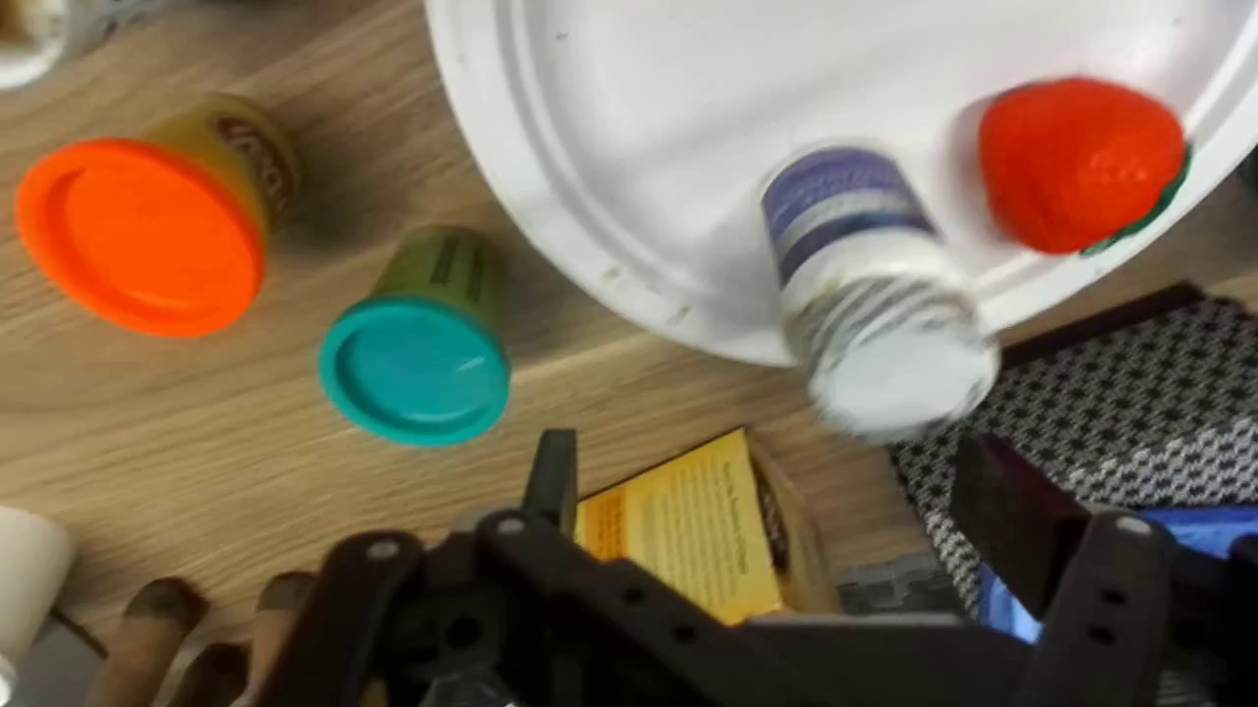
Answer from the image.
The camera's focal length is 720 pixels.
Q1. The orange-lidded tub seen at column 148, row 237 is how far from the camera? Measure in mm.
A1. Its depth is about 172 millimetres.

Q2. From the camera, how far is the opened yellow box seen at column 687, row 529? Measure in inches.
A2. It's about 10.4 inches away.

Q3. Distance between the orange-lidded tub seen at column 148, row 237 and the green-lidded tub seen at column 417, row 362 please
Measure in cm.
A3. Close to 6.9 centimetres.

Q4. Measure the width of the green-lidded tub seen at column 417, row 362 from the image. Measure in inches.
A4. I'd put it at 1.8 inches.

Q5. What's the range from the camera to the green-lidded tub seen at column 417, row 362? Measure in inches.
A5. It's 7.7 inches away.

